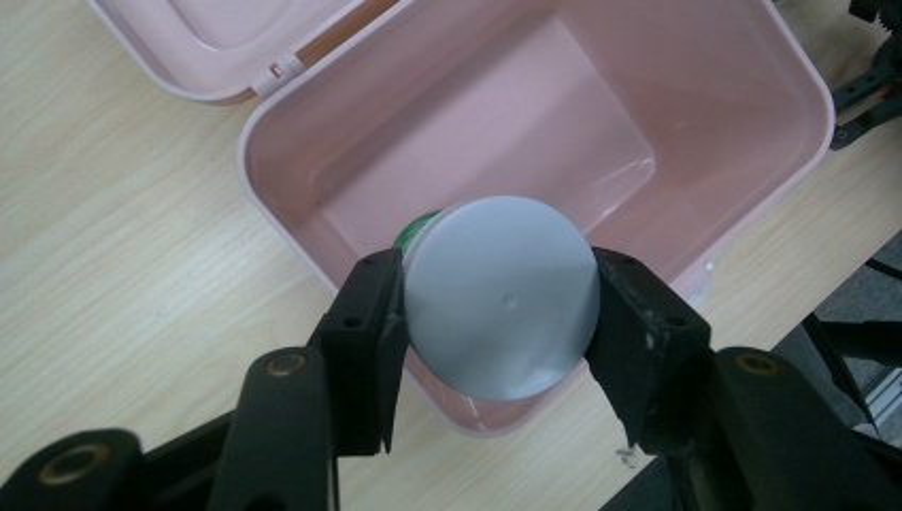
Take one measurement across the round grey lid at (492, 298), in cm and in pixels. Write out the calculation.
Actual size ≈ 3.8 cm
Opposite edges: (405, 298), (598, 298)
Size in pixels = 598 - 405 = 193 px
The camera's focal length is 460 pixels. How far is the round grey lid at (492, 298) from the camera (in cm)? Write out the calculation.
Distance = focal length * actual size / size in pixels = 460 * 3.8 / 193 = 9.1 cm
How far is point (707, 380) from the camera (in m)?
0.07
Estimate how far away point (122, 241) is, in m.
0.28
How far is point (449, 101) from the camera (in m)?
0.30
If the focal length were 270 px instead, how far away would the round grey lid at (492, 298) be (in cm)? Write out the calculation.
Distance = focal length * actual size / size in pixels = 270 * 3.8 / 193 = 5.3 cm
